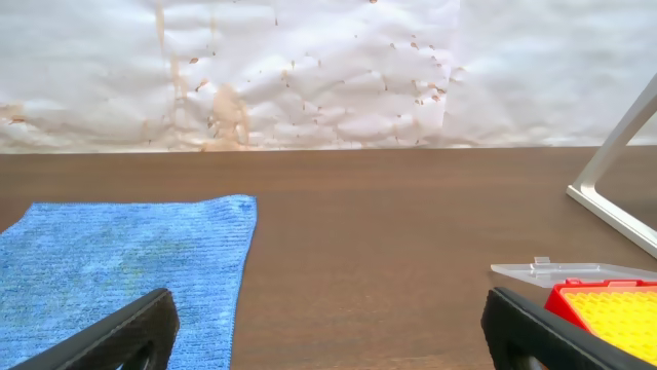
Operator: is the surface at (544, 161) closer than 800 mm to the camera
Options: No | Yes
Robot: Yes
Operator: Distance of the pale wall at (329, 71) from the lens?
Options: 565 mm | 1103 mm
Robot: 565 mm
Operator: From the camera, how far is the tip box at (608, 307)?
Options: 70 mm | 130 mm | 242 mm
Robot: 242 mm
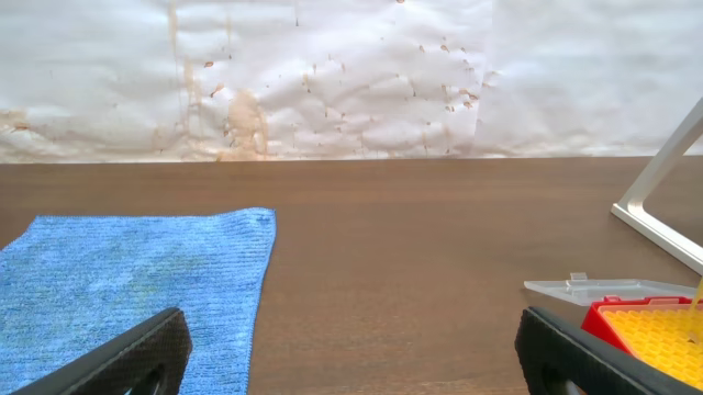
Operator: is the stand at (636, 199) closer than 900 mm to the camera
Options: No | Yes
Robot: Yes
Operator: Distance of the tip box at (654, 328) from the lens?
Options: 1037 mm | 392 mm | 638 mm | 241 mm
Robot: 241 mm
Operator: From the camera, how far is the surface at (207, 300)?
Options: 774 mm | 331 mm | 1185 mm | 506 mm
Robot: 331 mm
